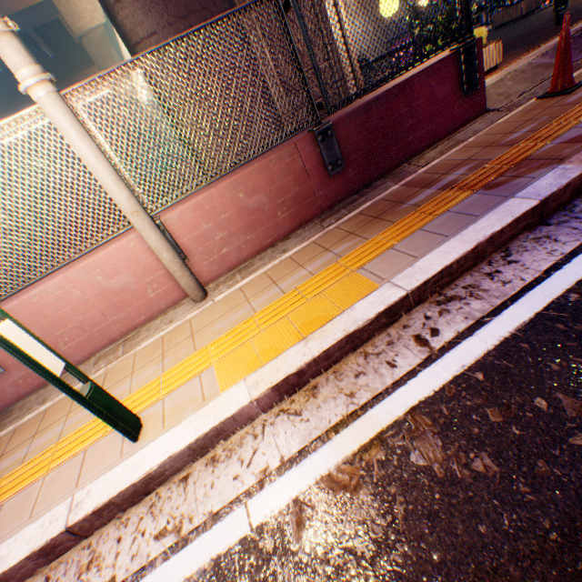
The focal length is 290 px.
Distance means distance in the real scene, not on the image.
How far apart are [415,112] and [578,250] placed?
287cm

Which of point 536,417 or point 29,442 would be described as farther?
point 29,442

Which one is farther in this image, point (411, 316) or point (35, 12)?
point (35, 12)

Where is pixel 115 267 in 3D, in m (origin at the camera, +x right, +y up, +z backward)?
(-1.98, 0.26, -3.29)

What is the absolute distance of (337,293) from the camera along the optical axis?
253 cm

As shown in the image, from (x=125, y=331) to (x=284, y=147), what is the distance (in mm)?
2985

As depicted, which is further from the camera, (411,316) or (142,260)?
(142,260)

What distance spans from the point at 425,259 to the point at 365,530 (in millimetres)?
1879

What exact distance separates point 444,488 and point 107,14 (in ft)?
21.8

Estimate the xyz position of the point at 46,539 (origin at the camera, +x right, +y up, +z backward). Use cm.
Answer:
(-152, -155, -182)

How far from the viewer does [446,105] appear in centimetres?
409

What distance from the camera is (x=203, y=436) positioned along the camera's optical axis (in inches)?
77.2

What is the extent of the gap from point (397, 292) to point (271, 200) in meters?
2.13

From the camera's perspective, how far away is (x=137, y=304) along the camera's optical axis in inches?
139

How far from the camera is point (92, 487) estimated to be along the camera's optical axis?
6.53 ft

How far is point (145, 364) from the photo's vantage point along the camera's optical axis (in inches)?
117

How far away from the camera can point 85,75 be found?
1894 centimetres

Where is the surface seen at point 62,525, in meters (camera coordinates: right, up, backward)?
(-1.46, -1.49, -1.85)

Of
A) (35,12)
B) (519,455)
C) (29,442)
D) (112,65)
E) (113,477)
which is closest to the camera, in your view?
(519,455)

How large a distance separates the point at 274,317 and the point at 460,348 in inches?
57.9

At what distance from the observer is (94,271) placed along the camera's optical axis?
127 inches

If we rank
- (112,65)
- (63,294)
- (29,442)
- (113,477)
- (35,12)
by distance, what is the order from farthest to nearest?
(112,65), (35,12), (63,294), (29,442), (113,477)

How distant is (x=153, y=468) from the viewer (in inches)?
75.1
